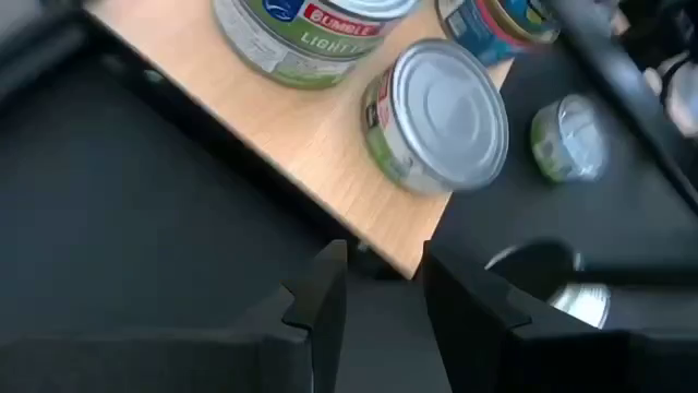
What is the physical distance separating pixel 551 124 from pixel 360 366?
27.8 cm

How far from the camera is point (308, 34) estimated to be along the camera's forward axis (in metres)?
0.145

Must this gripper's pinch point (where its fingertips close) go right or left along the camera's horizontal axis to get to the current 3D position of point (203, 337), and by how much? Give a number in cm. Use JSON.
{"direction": "left", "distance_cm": 2.5}

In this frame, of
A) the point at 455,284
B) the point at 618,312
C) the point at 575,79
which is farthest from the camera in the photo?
the point at 575,79

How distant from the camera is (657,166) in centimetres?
50.5

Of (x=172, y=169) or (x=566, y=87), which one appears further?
(x=566, y=87)

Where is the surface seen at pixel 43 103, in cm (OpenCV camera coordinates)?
(-14.8, -4.7, 16.8)

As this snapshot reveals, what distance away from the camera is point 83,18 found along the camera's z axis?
0.164m

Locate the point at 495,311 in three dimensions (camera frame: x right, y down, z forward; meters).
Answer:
(0.026, 0.020, 0.064)

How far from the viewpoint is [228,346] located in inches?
1.36

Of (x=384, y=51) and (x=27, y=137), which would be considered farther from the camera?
(x=384, y=51)

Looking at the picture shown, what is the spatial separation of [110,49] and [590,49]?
0.505 meters

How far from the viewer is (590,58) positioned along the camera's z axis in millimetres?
441

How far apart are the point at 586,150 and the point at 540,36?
0.169 meters

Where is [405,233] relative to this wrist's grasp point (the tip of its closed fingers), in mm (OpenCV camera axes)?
(20, 0, 94)

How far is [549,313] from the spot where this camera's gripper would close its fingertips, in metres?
0.053

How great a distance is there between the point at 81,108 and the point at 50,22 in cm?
3.8

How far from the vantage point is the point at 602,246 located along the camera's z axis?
1.289 ft

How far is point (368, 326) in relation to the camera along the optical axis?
0.230m

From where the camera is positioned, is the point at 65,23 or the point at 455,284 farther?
the point at 65,23

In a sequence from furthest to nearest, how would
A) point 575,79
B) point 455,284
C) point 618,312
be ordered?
point 575,79
point 618,312
point 455,284

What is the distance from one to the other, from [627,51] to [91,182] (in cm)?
57.1

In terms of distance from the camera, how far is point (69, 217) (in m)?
0.165

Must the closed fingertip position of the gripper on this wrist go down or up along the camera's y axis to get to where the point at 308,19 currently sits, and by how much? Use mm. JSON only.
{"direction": "up", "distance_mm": 90}

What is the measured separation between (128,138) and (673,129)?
0.642m

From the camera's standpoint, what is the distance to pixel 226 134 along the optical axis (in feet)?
0.566

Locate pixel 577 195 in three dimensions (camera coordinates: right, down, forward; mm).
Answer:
(248, -5, 387)
